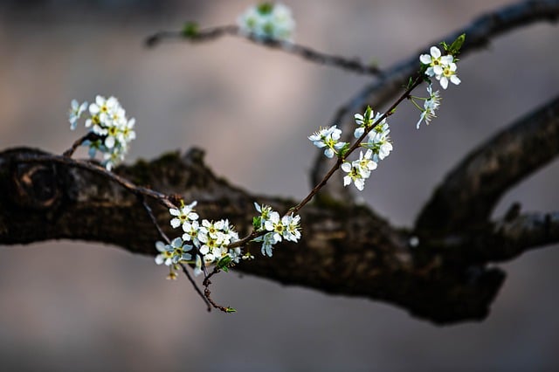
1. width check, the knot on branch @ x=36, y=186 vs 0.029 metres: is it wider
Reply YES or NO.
YES.
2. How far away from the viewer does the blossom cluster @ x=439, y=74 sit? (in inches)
Approximately 30.9 inches.
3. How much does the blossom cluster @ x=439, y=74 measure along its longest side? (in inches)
Approximately 2.7 inches.
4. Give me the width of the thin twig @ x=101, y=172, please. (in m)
Approximately 0.004 metres.
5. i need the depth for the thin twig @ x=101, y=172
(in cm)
Approximately 91.4 centimetres.
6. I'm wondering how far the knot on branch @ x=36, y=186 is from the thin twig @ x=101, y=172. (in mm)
Approximately 74 millimetres.
